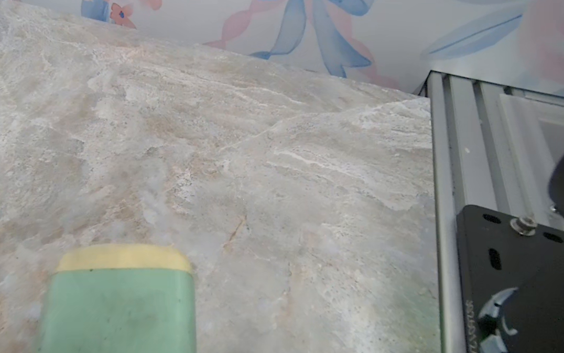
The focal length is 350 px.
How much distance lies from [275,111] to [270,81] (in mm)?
52

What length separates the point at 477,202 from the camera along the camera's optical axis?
31.3 cm

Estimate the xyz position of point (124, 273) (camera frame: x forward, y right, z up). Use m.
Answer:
(0.115, -0.056, -0.032)

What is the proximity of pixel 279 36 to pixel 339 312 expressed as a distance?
0.34m

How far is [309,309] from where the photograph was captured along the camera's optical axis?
21.5 centimetres

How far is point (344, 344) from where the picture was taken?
20.6cm

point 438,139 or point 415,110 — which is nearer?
point 438,139

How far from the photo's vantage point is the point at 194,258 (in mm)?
220

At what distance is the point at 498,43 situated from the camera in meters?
0.43

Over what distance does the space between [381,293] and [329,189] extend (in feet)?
0.28

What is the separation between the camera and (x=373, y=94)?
0.40 meters

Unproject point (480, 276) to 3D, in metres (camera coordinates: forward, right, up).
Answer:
(0.247, 0.114, -0.057)

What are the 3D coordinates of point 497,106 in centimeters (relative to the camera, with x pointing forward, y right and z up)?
(42.2, 20.6, 6.5)

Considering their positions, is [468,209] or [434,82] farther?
[434,82]

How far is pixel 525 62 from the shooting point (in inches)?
17.15

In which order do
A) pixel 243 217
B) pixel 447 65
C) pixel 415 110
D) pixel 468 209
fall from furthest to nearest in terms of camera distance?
pixel 447 65 → pixel 415 110 → pixel 468 209 → pixel 243 217

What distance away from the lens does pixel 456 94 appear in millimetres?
427

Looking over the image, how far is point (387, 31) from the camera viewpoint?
0.43 m

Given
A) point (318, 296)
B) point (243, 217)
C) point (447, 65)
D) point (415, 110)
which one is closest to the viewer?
point (318, 296)

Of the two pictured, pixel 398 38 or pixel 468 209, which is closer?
pixel 468 209

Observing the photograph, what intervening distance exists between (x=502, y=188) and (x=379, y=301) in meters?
0.16

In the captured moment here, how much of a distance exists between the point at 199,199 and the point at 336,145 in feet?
0.45

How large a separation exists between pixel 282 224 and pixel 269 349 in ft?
0.28
